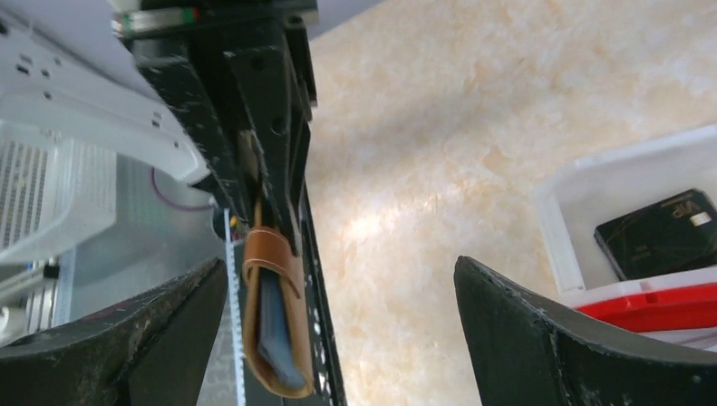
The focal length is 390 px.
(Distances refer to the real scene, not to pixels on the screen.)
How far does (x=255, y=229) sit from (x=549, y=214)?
0.298 m

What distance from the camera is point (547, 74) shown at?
18.36 inches

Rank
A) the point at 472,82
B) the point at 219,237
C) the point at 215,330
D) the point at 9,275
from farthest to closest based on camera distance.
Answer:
the point at 9,275, the point at 219,237, the point at 472,82, the point at 215,330

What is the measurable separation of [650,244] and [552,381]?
0.342 m

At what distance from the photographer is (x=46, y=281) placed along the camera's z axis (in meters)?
0.692

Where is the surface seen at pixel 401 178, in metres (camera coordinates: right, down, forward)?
(0.054, -0.030, 0.498)

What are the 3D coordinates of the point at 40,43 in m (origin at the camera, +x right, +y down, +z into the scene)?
(-0.482, -0.243, 0.583)

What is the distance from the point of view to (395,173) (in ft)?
1.651

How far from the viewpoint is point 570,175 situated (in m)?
0.354

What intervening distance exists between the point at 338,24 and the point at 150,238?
0.481 meters

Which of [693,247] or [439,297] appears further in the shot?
[439,297]

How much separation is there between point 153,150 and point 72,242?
1.386 ft

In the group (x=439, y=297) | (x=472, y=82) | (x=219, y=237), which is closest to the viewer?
(x=439, y=297)

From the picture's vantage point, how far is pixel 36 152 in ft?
2.621

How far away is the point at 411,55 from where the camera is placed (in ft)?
1.824

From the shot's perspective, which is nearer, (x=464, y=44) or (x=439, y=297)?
(x=439, y=297)

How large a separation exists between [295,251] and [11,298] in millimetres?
813

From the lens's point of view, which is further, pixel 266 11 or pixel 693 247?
pixel 693 247

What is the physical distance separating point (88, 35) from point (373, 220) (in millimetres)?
544

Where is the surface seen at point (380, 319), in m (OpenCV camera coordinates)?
(0.025, 0.134, 0.448)

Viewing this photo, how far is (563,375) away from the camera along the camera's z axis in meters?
0.076

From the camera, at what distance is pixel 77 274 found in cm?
68.3

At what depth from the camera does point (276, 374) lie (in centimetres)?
17.9
